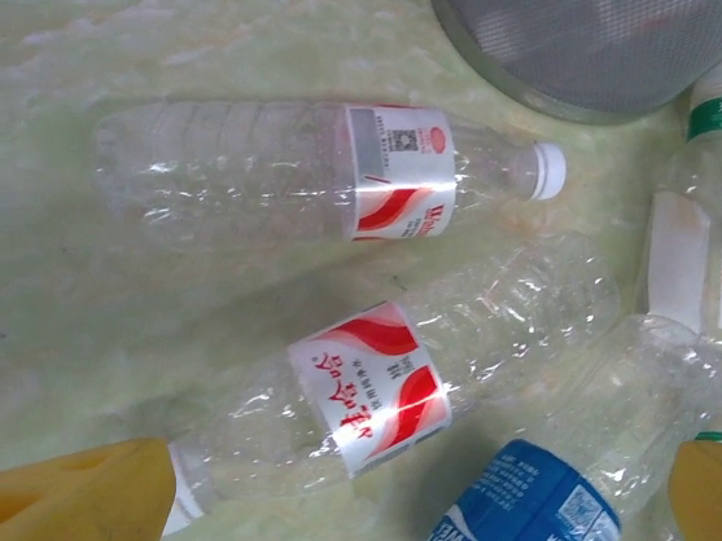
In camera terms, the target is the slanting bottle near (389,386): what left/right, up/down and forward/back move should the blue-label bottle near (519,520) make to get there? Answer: Left by 5.2cm, up by 5.4cm and back by 0.1cm
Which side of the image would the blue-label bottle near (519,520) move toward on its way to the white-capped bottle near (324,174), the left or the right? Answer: Left
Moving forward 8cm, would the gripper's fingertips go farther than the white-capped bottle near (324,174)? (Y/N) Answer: N
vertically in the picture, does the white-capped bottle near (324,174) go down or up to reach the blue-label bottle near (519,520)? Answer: Down
